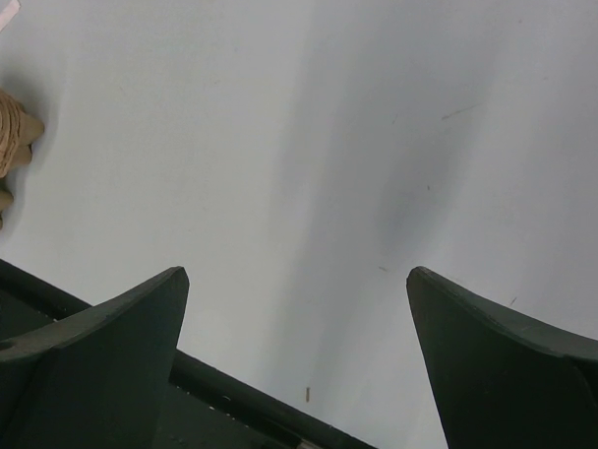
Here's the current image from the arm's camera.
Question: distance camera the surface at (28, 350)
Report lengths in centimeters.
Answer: Roughly 7.1 cm.

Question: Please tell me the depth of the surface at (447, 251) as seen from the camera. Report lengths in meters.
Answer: Roughly 0.321 m.

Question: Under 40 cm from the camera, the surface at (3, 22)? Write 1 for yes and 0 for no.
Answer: 0

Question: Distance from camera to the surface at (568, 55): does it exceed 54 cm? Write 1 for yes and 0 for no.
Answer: 0

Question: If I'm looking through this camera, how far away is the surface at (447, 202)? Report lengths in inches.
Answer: Roughly 12.5 in.

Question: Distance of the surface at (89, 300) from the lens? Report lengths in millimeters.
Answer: Roughly 469 mm.

